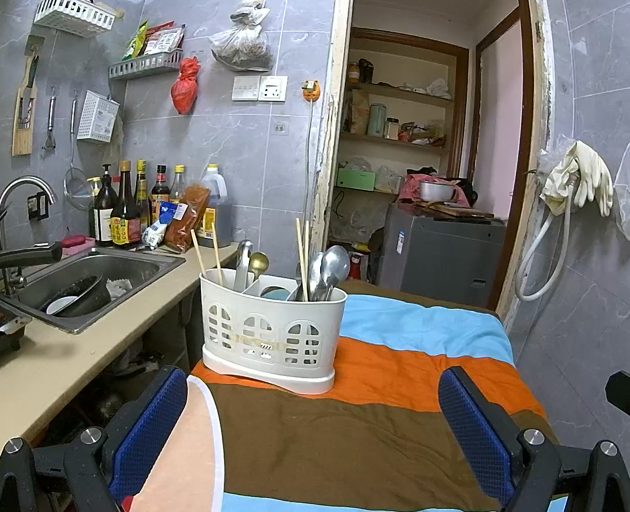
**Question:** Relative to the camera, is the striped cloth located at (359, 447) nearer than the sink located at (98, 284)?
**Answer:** yes

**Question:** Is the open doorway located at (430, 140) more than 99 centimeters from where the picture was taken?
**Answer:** yes

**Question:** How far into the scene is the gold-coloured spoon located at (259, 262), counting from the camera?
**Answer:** 41.3 centimeters

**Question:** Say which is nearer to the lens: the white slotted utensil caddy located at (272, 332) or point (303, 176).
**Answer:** the white slotted utensil caddy located at (272, 332)

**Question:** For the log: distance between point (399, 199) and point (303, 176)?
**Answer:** 117.3 centimeters

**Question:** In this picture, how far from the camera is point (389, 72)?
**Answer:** 197.9 centimeters

